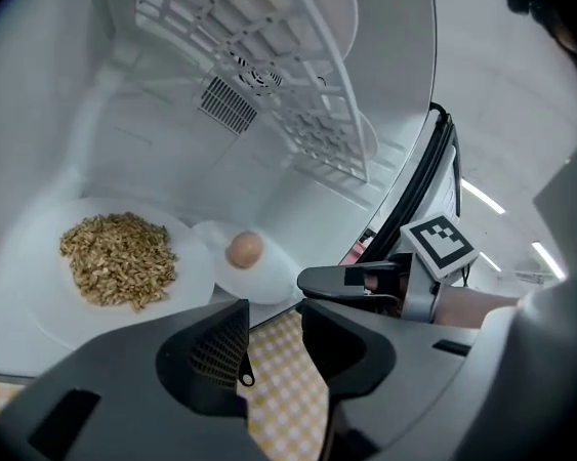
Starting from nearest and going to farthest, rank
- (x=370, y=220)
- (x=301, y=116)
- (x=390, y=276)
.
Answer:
(x=390, y=276), (x=301, y=116), (x=370, y=220)

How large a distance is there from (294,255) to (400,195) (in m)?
0.217

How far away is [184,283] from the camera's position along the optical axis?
0.104m

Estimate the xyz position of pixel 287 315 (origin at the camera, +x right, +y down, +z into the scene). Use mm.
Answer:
(0, 148, 255)

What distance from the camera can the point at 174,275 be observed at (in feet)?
0.334

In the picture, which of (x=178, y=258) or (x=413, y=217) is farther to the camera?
(x=413, y=217)

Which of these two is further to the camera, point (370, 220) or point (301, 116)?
point (370, 220)

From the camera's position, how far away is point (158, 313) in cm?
7.1

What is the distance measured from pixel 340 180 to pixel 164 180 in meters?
0.287

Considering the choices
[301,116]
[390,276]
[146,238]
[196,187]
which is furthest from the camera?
[196,187]

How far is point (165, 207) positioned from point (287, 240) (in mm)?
224

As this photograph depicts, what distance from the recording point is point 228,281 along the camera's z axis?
0.144 meters

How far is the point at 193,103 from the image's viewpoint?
14.4 centimetres

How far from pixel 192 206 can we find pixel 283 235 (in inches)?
7.07

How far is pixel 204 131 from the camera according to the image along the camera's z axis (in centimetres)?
17.7

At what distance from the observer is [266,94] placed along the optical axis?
0.511 feet

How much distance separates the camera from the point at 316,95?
115 mm

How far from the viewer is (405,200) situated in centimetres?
22.3

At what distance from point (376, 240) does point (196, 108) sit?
333mm

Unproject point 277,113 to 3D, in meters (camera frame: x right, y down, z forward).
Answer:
(-0.014, -0.176, 0.196)

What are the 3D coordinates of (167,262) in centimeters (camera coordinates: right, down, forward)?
(-9.6, 2.7, 10.3)

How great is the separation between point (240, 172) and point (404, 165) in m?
0.286

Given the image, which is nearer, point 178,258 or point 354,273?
point 178,258
